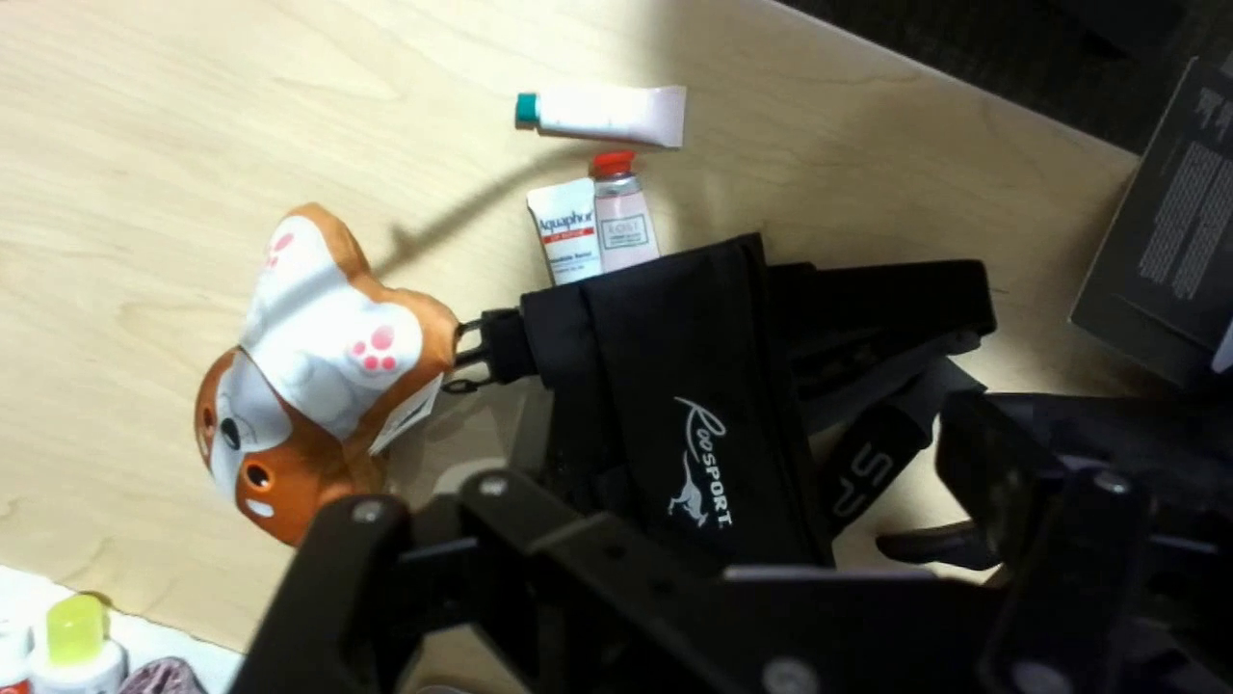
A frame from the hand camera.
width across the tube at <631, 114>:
0.8 inches
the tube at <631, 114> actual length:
2.8 inches
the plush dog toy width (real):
2.8 inches
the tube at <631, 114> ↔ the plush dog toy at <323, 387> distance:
6.3 inches
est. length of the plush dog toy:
4.1 inches
